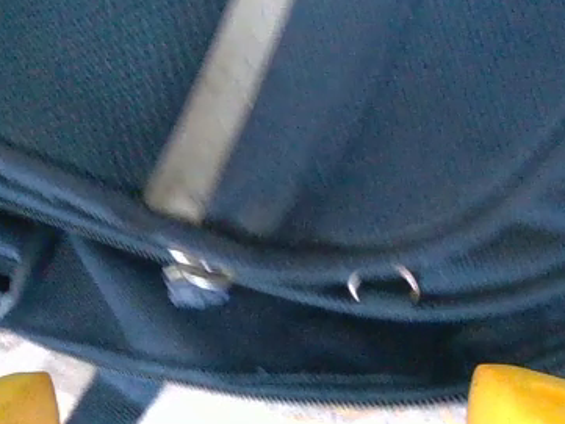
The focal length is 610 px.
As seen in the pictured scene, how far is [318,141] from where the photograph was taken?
10.6 centimetres

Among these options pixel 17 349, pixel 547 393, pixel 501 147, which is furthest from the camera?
pixel 17 349

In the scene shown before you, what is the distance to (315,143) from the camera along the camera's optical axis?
0.347 feet

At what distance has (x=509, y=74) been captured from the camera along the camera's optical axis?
105 mm

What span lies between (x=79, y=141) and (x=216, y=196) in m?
0.028

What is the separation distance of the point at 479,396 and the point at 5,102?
0.096 m

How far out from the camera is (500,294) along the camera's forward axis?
124 millimetres

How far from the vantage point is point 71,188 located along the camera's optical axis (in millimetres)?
110

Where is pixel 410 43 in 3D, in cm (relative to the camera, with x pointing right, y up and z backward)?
(2.2, 2.9, -10.5)

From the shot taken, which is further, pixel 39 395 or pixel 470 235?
pixel 470 235

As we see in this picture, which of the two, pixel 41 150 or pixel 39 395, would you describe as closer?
pixel 39 395

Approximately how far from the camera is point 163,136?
0.361ft

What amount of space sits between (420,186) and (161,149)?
0.154 ft

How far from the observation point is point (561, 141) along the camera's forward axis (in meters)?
0.106

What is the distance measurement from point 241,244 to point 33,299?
3.67 inches

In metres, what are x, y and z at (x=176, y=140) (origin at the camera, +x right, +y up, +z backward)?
(-0.019, 0.013, -0.110)

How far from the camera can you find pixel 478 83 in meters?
0.105

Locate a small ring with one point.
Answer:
[384, 283]
